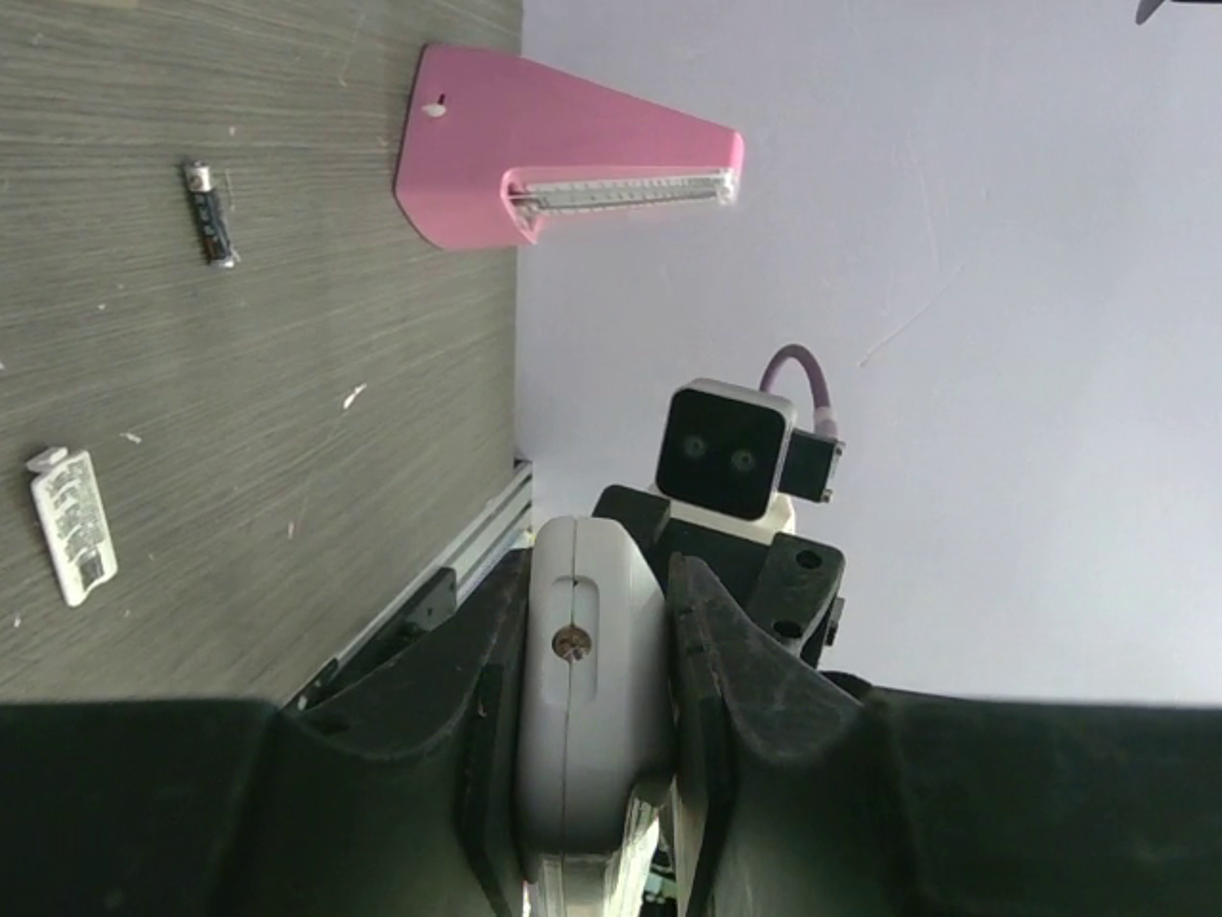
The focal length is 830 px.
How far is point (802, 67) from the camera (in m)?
0.651
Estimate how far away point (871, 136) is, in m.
0.658
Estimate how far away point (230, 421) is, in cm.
37.3
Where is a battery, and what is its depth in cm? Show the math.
Position in the image: (199, 176)
Endpoints: (192, 160), (224, 266)
Span in pixels = √((224 - 192)² + (266 - 160)²) = 111 px
Physical span ≈ 4.3 cm
Distance from the camera = focal length · physical span / span in pixels = 830 · 4.3 / 111 = 32.2 cm
